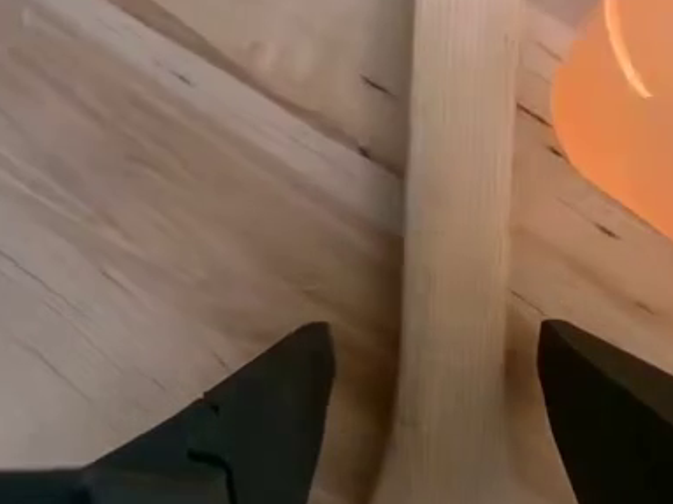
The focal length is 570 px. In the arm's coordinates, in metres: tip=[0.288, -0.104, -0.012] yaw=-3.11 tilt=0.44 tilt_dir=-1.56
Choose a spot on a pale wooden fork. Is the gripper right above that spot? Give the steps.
Pale wooden fork: at (463, 192)
Where the gripper would land: (441, 337)
Gap right in the image: about 0.005 m
Gap up in the image: about 0.029 m
Image right, in the arm's axes = (cos(yaw), sin(yaw)) = (cos(-3.11), sin(-3.11)) = (-1.000, -0.032)
Image up, in the arm's axes = (-sin(yaw), cos(yaw)) = (0.032, -1.000)
Move = gap right * image right + gap up * image up = 0.005 * (-1.000, -0.032) + 0.029 * (0.032, -1.000) = (-0.004, -0.029) m
Goal = tip + move = (0.288, -0.104) + (-0.004, -0.029) = (0.284, -0.133) m
Distance to move = sqrt((-0.004)^2 + (-0.029)^2) = 0.029 m
Lined up (within 0.02 m)? 0.029 >= 0.02, so no
